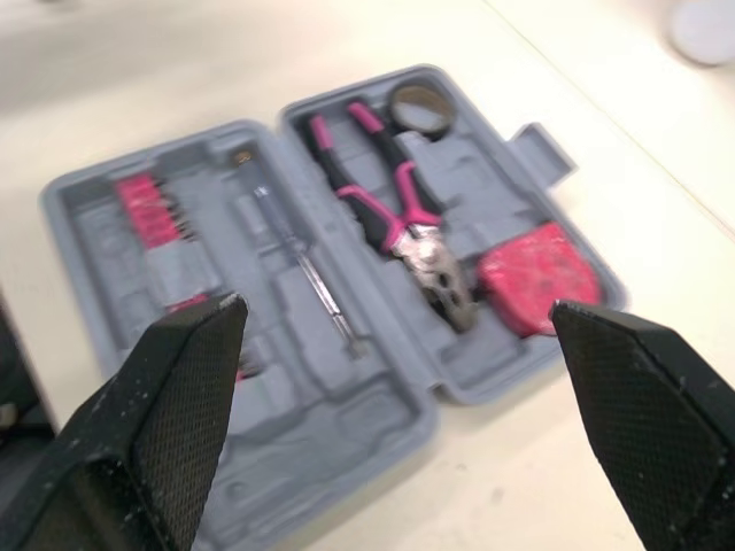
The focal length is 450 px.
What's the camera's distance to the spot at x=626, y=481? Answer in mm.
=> Approximately 76 mm
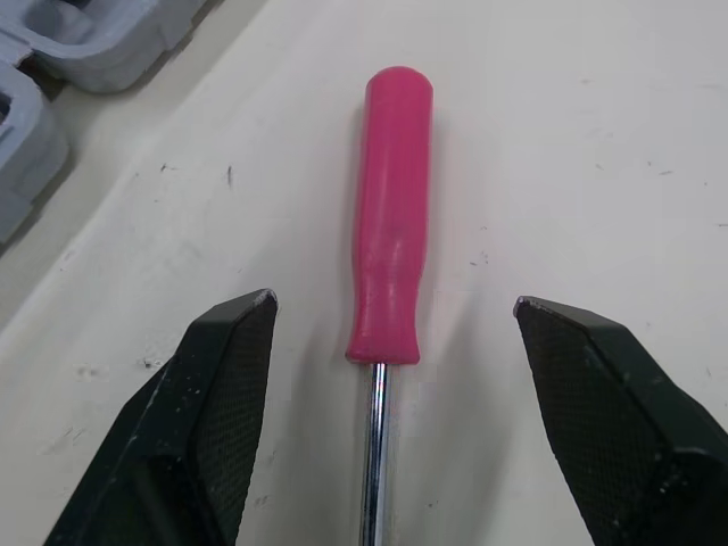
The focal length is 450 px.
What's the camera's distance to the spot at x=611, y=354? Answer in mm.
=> Approximately 69 mm
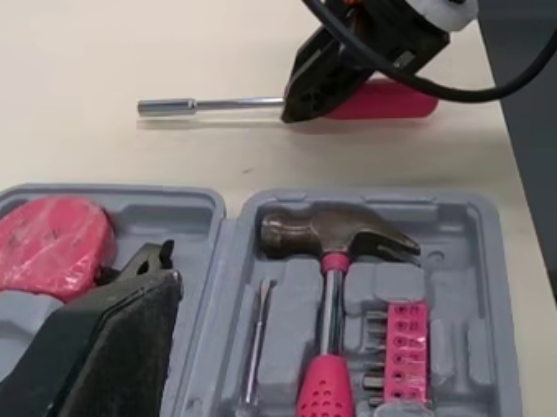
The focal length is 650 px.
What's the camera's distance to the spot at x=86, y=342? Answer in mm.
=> Approximately 72 mm
